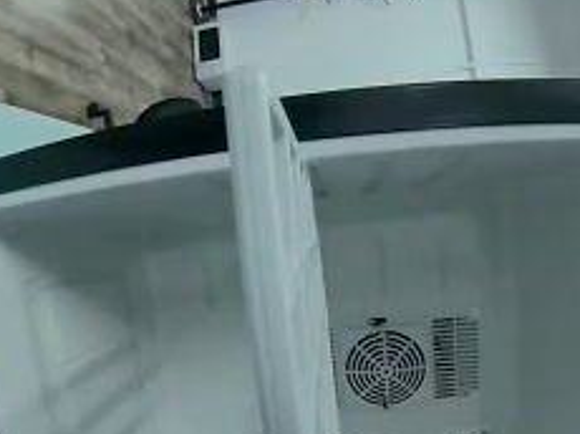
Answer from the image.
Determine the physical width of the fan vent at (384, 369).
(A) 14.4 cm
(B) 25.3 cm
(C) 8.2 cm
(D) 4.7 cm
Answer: C
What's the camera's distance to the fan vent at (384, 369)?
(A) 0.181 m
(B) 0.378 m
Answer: B
